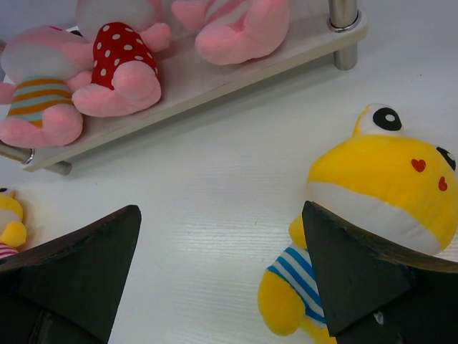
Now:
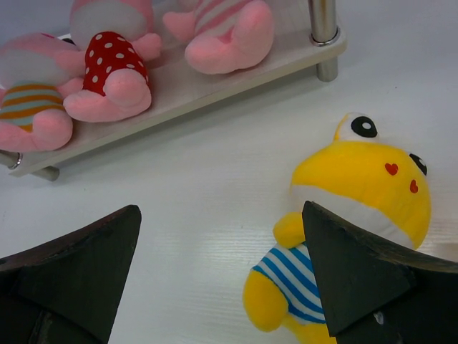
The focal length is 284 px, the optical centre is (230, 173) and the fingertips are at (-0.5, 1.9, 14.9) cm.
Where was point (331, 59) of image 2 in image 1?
[350, 45]
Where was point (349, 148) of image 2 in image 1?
[371, 143]
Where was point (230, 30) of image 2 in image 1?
[242, 17]
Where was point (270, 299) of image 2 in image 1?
[286, 302]
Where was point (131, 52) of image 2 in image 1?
[139, 43]
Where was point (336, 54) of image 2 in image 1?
[356, 40]
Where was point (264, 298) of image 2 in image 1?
[279, 301]
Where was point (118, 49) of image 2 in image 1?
[126, 40]
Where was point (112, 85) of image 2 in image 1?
[121, 78]
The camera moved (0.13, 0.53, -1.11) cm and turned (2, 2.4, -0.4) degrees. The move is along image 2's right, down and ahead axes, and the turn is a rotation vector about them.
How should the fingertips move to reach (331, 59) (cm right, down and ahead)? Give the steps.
Match in image 1: (350, 45)
Lens distortion: small
Without the rotation = (350, 45) rotated by (-2, -2.4, 0.4) degrees = (335, 59)
Disparity in x = 335 - 331 = 4 px, too small to triangulate
Depth ≈ 32.0 cm
Right of the camera ≈ 11.5 cm
Down from the camera ≈ -13.1 cm
From the fingertips = (right, down, depth) - fingertips = (11.5, -13.1, 32.0) - (-0.5, 1.9, 14.9) = (12.0, -15.0, 17.1) cm
If I closed now, would that point be between the fingertips? no
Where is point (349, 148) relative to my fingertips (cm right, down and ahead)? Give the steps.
Match in image 1: (371, 143)
Lens distortion: small
Without the rotation = (371, 143) rotated by (-2, -2.4, 0.4) degrees = (356, 154)
Disparity in x = 356 - 349 = 7 px, too small to triangulate
Depth ≈ 22.9 cm
Right of the camera = (x - centre x) · depth / focal length = (349 - 230) · 22.9 / 284 = 9.6 cm
Down from the camera = (y - centre y) · depth / focal length = (148 - 173) · 22.9 / 284 = -2.0 cm
From the fingertips = (right, down, depth) - fingertips = (9.6, -2.0, 22.9) - (-0.5, 1.9, 14.9) = (10.1, -3.9, 8.0) cm
If I closed now, would that point be between the fingertips? no
